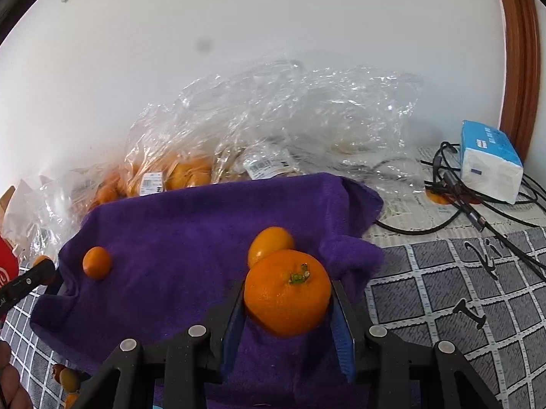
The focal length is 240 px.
**Looking at the gripper camera image, is the large orange at 287,288 narrower than 19 millimeters? Yes or no?**
No

**If the purple towel at 177,248 stays put, which way does the large orange at 287,288 go to reach it, right or left?**
left

